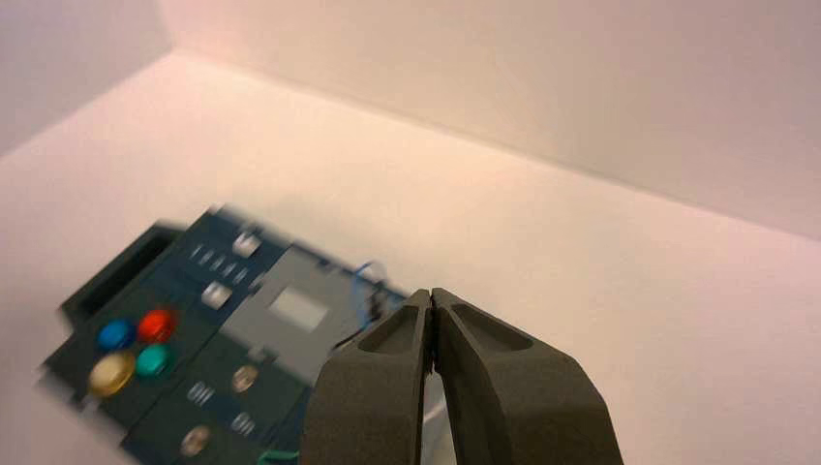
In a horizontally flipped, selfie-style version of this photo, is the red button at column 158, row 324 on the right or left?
Right
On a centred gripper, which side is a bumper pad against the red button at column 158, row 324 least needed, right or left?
Right
